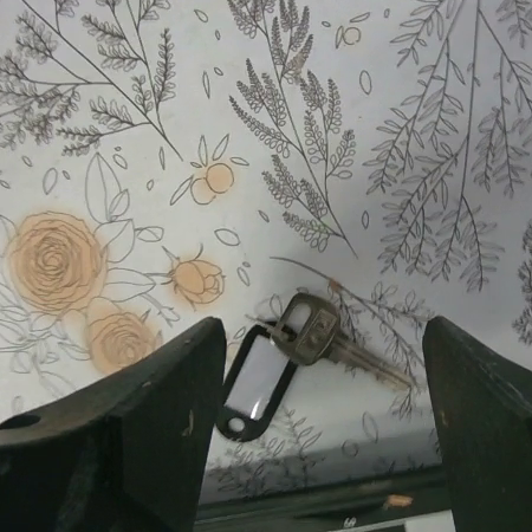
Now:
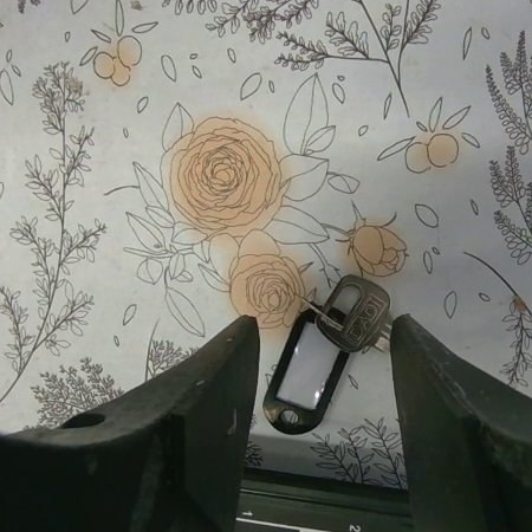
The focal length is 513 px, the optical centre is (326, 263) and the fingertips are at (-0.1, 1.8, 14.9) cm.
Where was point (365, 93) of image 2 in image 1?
[141, 154]
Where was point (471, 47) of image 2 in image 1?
[211, 87]
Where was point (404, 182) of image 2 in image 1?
[199, 215]
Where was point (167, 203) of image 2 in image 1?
[17, 300]
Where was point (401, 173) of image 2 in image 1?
[193, 209]
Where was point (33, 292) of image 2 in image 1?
out of view
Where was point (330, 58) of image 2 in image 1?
[104, 136]
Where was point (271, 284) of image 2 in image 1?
[123, 340]
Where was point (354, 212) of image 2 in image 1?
[167, 255]
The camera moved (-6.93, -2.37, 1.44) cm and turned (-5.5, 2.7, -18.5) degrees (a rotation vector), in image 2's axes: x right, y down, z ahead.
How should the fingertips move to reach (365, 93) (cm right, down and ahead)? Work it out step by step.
In image 1: (141, 154)
Lens distortion: small
With the camera's turn undone = (141, 154) rotated by (5.5, -2.7, 18.5) degrees = (162, 39)
Parallax in x = 162 - 365 = -203 px
Pixels from centre = 162 - 326 = -164 px
Depth = (focal length × move right - pixels from centre × move ahead) / parallax = (513 × (-6.93) - (-164) × 1.44) / (-203) = (-3555.09 - (-236.16)) / (-203) = -3318.93 / (-203) = 16.3 cm
Right of the camera = (x - centre x) × depth / focal length = (365 - 326) × 16.3 / 513 = 1.2 cm
Down from the camera = (y - centre y) × depth / focal length = (93 - 263) × 16.3 / 513 = -5.4 cm
Offset = (right, down, depth) - fingertips = (1.2, -5.4, 16.3) - (-0.1, 1.8, 14.9) = (1.3, -7.2, 1.4) cm
Between the fingers? no
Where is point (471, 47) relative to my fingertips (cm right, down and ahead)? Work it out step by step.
In image 1: (211, 87)
Lens distortion: small
With the camera's turn undone = (211, 87) rotated by (5.5, -2.7, 18.5) degrees = (254, -5)
Parallax in x = 254 - 471 = -217 px
Pixels from centre = 254 - 326 = -72 px
Depth = (focal length × move right - pixels from centre × move ahead) / parallax = (513 × (-6.93) - (-72) × 1.44) / (-217) = (-3555.09 - (-103.68)) / (-217) = -3451.41 / (-217) = 15.9 cm
Right of the camera = (x - centre x) × depth / focal length = (471 - 326) × 15.9 / 513 = 4.5 cm
Down from the camera = (y - centre y) × depth / focal length = (47 - 263) × 15.9 / 513 = -6.7 cm
Offset = (right, down, depth) - fingertips = (4.5, -6.7, 15.9) - (-0.1, 1.8, 14.9) = (4.6, -8.5, 1.0) cm
Between the fingers? no
